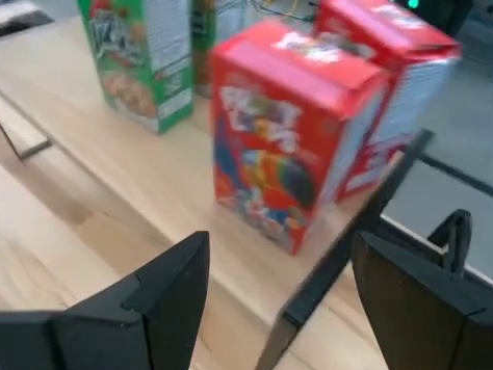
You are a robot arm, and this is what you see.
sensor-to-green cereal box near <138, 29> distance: 0.218 metres
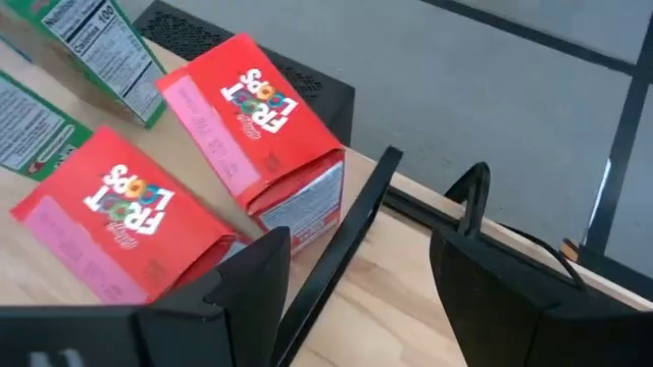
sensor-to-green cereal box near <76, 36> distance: 0.178 metres
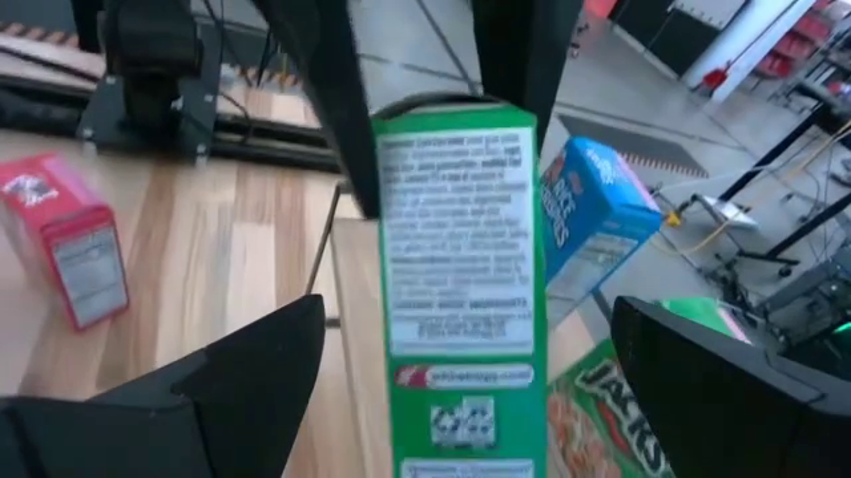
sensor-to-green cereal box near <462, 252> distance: 0.104 metres
